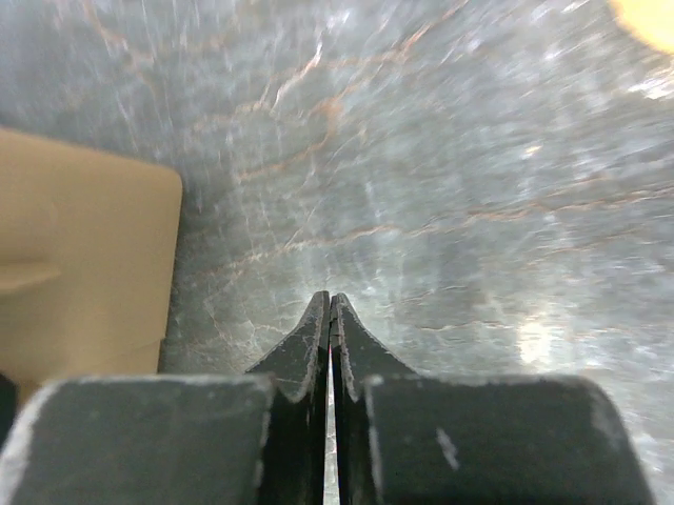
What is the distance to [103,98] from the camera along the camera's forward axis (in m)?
0.28

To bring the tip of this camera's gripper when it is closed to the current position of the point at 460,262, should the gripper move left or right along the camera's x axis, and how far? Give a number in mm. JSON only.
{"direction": "right", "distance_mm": 66}

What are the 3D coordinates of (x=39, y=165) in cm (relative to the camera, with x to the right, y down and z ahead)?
(-11.9, -3.6, 16.5)

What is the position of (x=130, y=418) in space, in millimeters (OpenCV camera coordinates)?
(-16, 13, 32)

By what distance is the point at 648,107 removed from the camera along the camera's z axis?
178 millimetres

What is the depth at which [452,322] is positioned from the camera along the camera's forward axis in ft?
0.70

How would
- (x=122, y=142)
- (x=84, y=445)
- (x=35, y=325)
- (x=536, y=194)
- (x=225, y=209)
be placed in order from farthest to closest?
(x=122, y=142), (x=225, y=209), (x=536, y=194), (x=35, y=325), (x=84, y=445)

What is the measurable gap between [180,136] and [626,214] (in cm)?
24.7

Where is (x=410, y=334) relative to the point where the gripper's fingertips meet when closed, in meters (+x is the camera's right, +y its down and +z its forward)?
(0.042, 0.025, 0.071)

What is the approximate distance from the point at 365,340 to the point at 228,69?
0.682 ft

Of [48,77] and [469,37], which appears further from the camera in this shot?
[48,77]

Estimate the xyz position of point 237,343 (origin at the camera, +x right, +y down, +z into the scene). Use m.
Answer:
(-0.061, 0.056, 0.257)

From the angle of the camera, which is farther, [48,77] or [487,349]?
[48,77]

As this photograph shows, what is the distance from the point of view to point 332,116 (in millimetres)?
226

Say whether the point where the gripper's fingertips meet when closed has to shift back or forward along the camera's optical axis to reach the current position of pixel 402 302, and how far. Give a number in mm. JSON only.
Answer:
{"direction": "forward", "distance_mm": 71}

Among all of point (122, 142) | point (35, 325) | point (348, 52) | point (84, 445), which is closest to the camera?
point (84, 445)

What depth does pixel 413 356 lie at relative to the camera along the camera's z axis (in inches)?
8.68

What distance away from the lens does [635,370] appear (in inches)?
7.36

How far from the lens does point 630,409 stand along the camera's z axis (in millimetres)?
189

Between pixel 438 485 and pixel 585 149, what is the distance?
202mm

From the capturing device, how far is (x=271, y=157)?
24.0 cm

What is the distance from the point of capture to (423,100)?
20.9 cm

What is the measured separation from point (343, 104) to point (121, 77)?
159 millimetres

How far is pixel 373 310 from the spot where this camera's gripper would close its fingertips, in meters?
0.08

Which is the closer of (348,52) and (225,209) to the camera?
(348,52)

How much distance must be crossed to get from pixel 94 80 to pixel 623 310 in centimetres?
34.3

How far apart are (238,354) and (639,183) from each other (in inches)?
9.04
